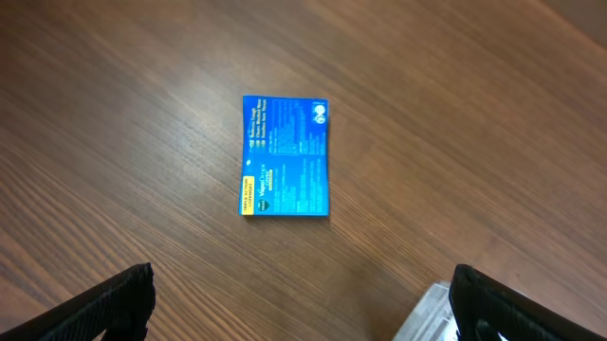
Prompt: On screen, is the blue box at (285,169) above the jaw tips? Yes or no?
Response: Yes

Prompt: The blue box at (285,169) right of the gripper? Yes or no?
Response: No

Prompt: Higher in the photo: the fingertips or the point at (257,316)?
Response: The fingertips

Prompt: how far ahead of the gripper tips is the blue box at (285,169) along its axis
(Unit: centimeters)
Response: 18.4

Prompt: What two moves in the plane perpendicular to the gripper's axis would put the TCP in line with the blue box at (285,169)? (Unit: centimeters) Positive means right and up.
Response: (-1.7, -5.0)

